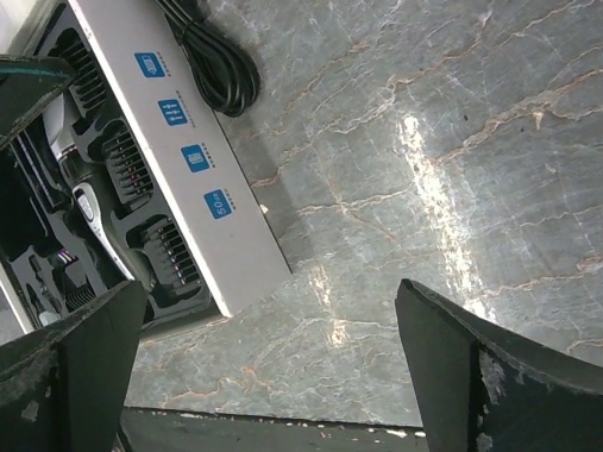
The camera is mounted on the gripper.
lens-to-point (192,366) distance (mm) = 386
point (49,123) depth (from camera) (mm) = 319
point (192,366) ↔ point (105,1) distance (mm) = 278
depth reading for point (218,366) (mm) = 366
